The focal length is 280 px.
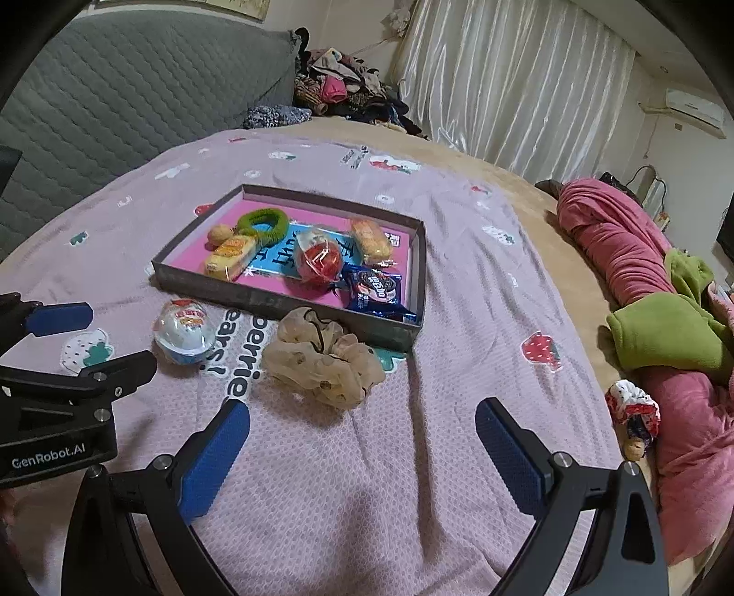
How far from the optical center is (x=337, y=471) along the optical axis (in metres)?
0.171

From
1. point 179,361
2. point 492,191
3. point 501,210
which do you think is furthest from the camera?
point 492,191

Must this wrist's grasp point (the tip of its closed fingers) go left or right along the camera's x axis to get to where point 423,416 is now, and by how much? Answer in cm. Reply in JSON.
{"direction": "right", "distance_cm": 4.6}

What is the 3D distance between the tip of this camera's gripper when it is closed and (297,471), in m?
0.087

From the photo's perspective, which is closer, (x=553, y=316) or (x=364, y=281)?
(x=364, y=281)

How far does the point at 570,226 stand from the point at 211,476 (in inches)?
37.55

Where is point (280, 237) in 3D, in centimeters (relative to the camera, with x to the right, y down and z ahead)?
(-11.0, -10.7, 34.3)

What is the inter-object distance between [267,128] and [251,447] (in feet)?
4.073

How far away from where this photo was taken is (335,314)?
0.834ft

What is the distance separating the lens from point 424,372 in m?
0.248

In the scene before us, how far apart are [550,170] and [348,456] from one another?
3051 millimetres

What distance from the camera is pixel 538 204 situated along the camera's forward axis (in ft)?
2.974

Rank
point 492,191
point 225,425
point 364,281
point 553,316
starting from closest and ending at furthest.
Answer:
1. point 225,425
2. point 364,281
3. point 553,316
4. point 492,191

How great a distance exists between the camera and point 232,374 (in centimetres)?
21.1

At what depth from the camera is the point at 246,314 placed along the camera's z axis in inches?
10.45

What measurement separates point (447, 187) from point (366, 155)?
0.253 meters

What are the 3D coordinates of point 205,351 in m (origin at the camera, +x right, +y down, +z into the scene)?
(-0.122, 0.024, 0.191)

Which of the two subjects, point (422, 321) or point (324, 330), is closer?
point (324, 330)

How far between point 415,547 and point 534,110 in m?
2.937

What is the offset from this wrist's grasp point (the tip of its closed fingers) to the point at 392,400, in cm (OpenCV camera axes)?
(2.1, 2.9, 9.6)

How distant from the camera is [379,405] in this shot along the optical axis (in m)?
0.218

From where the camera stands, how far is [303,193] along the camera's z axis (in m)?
0.409

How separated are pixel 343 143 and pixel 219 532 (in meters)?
0.938

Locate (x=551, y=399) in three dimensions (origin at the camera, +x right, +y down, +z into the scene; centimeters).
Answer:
(20.0, 8.5, 24.6)

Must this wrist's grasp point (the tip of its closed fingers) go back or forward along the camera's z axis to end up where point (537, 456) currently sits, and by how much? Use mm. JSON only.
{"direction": "back", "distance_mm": 61}

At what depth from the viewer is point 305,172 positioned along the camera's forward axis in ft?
1.687
